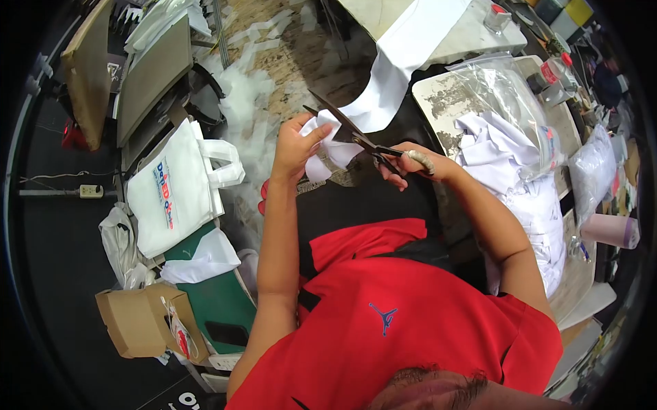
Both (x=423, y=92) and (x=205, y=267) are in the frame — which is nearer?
(x=423, y=92)

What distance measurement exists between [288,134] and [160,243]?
0.552 m

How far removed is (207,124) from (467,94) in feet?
4.489

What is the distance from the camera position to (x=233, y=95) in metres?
1.342

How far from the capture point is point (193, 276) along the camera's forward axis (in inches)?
20.51

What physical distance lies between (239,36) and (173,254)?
1.878 meters

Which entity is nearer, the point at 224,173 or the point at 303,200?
the point at 224,173

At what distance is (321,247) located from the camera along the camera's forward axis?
0.516m

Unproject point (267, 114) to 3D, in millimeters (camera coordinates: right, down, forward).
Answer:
(-415, -610, 1301)

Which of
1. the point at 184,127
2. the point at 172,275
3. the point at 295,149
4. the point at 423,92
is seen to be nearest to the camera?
the point at 295,149

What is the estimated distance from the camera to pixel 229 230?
1.428 metres

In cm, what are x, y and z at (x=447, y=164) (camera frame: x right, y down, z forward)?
(19.9, -6.6, 31.2)

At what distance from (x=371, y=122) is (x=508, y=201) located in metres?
0.370

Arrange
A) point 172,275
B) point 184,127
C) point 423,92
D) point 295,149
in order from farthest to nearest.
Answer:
point 172,275 → point 184,127 → point 423,92 → point 295,149

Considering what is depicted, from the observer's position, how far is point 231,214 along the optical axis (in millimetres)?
1329

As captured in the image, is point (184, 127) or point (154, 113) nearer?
point (184, 127)

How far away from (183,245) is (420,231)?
0.664m

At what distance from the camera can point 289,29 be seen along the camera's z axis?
1231mm

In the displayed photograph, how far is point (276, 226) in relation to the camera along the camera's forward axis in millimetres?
366

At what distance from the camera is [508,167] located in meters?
0.305

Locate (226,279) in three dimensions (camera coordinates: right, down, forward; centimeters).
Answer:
(-27.6, 20.1, 50.3)

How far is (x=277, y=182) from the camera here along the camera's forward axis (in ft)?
1.143

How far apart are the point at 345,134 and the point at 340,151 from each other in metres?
0.054
